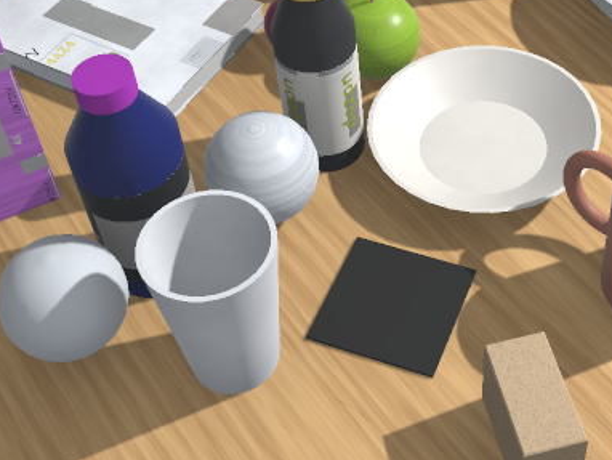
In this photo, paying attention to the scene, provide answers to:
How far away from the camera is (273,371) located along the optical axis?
0.600 metres

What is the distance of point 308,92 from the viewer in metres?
0.635

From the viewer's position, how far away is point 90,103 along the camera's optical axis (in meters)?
0.543

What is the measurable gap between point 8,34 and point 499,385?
0.437 meters

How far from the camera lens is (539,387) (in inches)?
20.53

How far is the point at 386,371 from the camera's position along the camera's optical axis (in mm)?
593

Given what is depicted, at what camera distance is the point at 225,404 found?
591mm

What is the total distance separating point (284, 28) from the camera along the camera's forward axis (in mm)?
611

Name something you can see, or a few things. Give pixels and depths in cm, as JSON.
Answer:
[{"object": "bottle", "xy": [318, 58], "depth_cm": 61.4}, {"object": "book", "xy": [124, 20], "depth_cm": 77.2}]

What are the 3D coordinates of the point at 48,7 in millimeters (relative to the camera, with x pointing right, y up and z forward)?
(-180, 156, 789)

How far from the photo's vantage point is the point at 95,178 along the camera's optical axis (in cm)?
56.5

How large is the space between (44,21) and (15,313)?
27.7 cm

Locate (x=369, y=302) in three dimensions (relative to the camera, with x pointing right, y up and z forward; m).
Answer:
(0.035, -0.040, 0.620)
